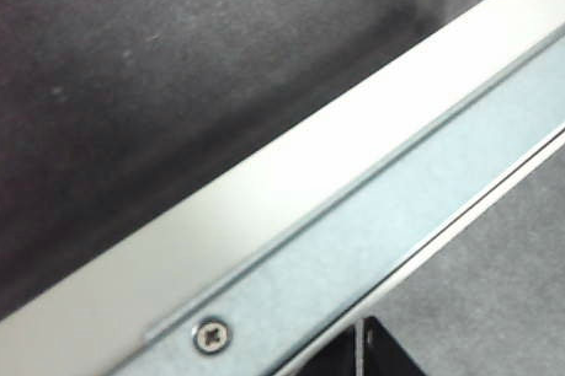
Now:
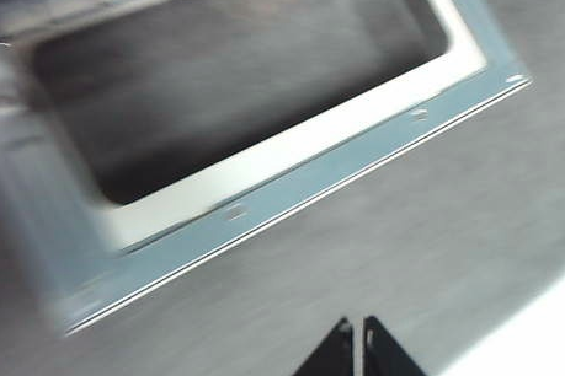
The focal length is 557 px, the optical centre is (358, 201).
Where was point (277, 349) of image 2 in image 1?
out of view
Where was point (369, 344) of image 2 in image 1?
on the gripper
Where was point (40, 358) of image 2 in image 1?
out of view
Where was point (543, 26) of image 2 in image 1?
out of view
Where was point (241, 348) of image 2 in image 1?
out of view
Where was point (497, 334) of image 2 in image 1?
out of view
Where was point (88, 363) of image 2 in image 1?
out of view
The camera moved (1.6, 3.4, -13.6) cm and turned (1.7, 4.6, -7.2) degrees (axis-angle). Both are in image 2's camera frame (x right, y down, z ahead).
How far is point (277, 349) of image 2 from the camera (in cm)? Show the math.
Same point in image 1: out of view, so can't triangulate
Estimated depth: about 31.2 cm
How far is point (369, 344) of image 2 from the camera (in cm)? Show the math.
Same point in image 1: it moves with the camera, so can't triangulate
Estimated depth: about 10.5 cm
